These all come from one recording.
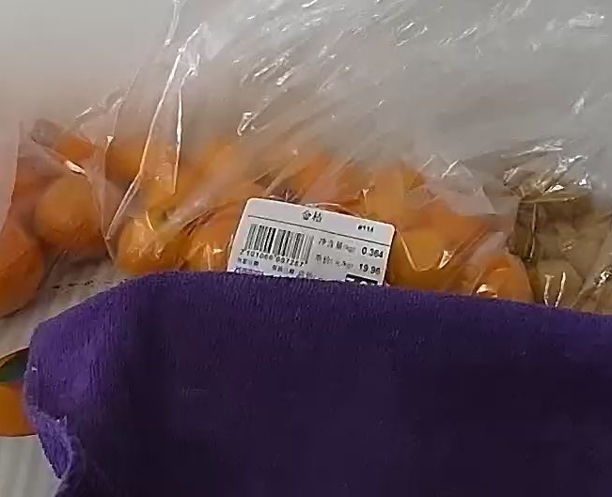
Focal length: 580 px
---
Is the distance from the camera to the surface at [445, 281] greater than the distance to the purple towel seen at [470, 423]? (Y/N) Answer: Y.
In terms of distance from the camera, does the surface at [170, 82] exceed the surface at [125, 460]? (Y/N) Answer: Y.
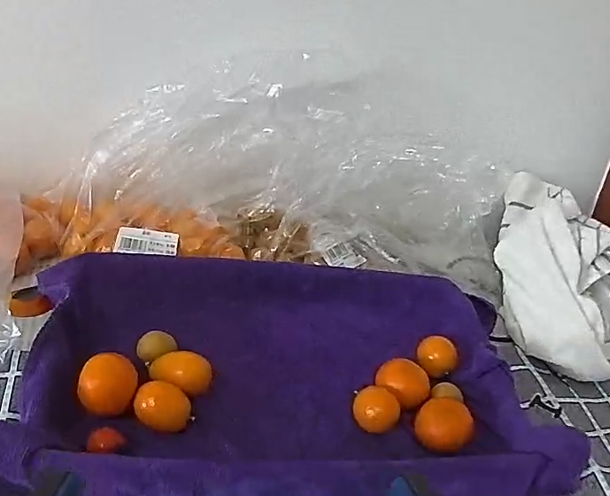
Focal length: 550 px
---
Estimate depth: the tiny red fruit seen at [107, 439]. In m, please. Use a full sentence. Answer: The z-distance from the camera to the tiny red fruit seen at [107, 439] is 0.286 m.
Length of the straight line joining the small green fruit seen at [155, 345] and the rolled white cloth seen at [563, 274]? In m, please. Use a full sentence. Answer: A string stretched from the small green fruit seen at [155, 345] to the rolled white cloth seen at [563, 274] would measure 0.369 m.
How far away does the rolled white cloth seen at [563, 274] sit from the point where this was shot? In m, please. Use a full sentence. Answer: The camera is separated from the rolled white cloth seen at [563, 274] by 0.474 m.
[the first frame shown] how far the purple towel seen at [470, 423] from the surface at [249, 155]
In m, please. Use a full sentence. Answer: Measured point to point, the purple towel seen at [470, 423] and the surface at [249, 155] are 0.130 m apart.
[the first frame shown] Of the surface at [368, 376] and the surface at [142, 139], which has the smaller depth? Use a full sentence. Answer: The surface at [368, 376] and the surface at [142, 139] differ in depth, and the closer of them is the surface at [368, 376].
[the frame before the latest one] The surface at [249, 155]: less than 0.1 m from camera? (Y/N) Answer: N.
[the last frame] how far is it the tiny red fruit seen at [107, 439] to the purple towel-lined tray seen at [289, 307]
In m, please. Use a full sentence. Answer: The straight-line distance between the tiny red fruit seen at [107, 439] and the purple towel-lined tray seen at [289, 307] is 0.208 m.
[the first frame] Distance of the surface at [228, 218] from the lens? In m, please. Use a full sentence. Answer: The camera sees the surface at [228, 218] at a depth of 0.216 m.
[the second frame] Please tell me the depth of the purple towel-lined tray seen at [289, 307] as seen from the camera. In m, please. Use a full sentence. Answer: The purple towel-lined tray seen at [289, 307] has a depth from the camera of 0.458 m.
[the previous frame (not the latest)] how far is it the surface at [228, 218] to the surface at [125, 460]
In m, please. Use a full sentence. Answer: A string stretched from the surface at [228, 218] to the surface at [125, 460] would measure 0.104 m.
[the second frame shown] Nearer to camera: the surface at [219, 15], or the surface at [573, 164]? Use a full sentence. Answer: For the surface at [219, 15] versus the surface at [573, 164], closer to the camera is the surface at [219, 15].
